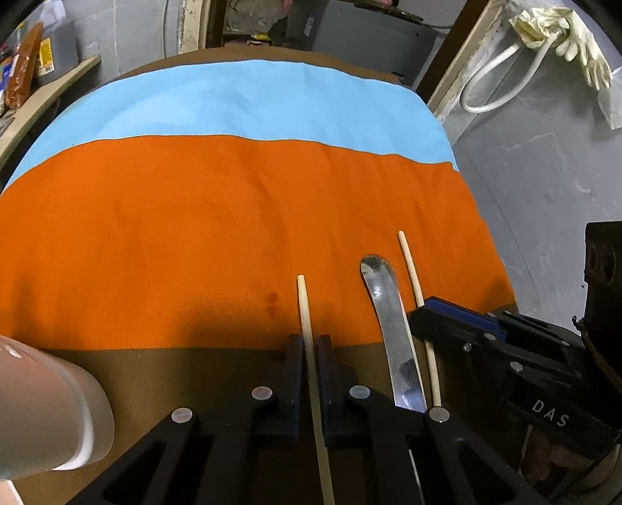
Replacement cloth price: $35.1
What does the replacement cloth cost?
The replacement cloth costs $35.1.
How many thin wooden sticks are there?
Two
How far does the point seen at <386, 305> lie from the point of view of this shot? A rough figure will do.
That's 141 mm.
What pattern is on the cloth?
Wide blue, orange and brown bands
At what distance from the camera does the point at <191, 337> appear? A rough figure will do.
About 108 mm.
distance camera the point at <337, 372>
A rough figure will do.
88 mm, roughly.
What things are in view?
Striped cloth, two thin sticks, a metal utensil, a whitish container, gloves, bottles and black gripper parts
